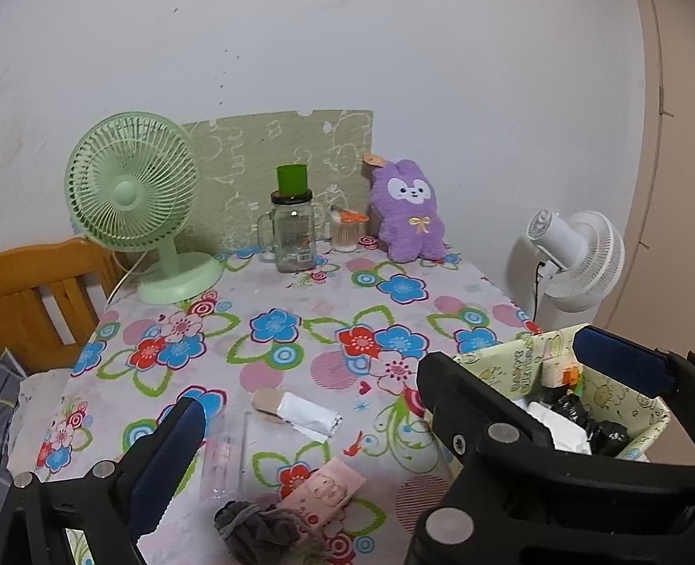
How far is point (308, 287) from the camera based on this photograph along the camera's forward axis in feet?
1.759

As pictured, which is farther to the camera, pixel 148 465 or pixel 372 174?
pixel 372 174

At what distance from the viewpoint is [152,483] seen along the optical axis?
0.065 meters

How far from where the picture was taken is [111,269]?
57.0 centimetres

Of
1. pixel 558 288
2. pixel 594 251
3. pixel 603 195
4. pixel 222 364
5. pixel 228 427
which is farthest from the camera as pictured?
pixel 603 195

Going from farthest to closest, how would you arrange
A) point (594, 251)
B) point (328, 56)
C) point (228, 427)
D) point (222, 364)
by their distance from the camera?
point (594, 251) > point (328, 56) > point (222, 364) > point (228, 427)

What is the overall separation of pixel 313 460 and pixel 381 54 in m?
0.700

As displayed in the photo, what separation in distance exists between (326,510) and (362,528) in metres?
0.035

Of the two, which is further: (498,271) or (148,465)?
(498,271)

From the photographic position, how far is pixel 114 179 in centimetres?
34.0

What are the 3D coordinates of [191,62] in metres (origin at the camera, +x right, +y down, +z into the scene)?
(-0.285, -0.425, 0.468)

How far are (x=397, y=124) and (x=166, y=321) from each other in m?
0.583

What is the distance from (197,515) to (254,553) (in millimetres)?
75

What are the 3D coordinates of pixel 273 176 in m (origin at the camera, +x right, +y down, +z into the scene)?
(-0.147, -0.216, 0.628)

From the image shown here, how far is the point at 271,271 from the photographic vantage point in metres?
0.591

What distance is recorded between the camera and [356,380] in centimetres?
36.2

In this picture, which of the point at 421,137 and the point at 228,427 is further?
the point at 421,137

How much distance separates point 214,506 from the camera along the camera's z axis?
21.9 centimetres

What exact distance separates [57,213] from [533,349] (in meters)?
0.869

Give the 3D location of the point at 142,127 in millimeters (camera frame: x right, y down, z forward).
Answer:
(-264, -210, 335)

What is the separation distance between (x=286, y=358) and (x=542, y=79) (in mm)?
909

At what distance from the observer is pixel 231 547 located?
170 mm

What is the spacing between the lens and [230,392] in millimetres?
339
